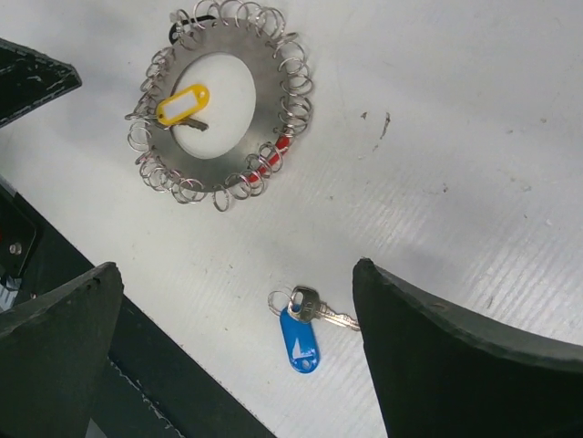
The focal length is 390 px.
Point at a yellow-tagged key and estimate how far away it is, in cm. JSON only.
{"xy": [189, 100], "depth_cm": 33.5}
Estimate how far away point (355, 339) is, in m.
0.270
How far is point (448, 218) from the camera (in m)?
0.246
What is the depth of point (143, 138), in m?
0.361
